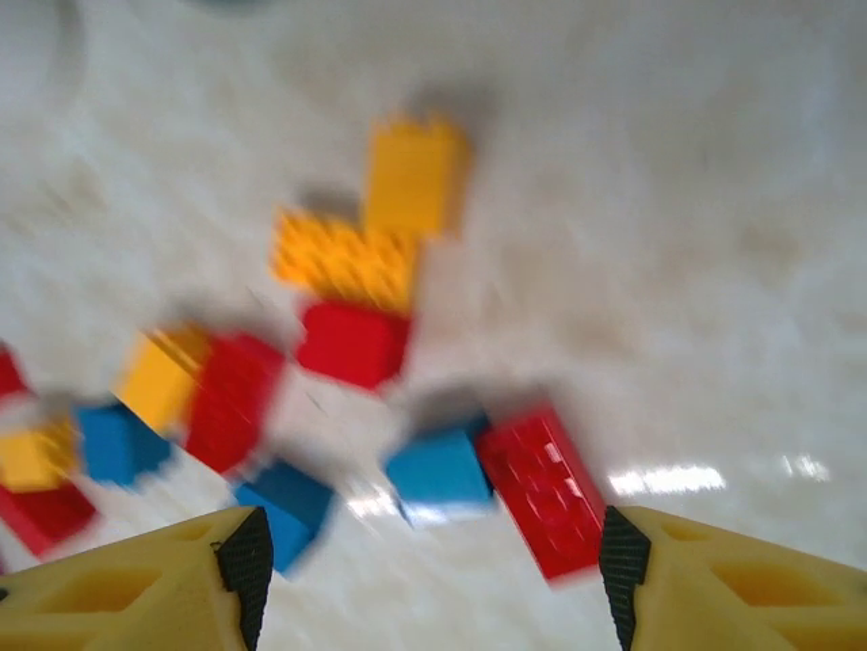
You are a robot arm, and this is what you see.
am I lined up on the red brick located at (542,490) to within 50 mm
=> no
Determine if the end effector, advanced 200 mm along its pointing direction, would still be short of the red brick located at (542,490).
=> no
Is the robot's tool lined up with the blue brick located at (436,468), allowing 30 mm of error?
=> no
how far forward along the tool axis is the blue brick located at (436,468) relative to the finger tips
Reply in plain English.
=> Approximately 98 mm.
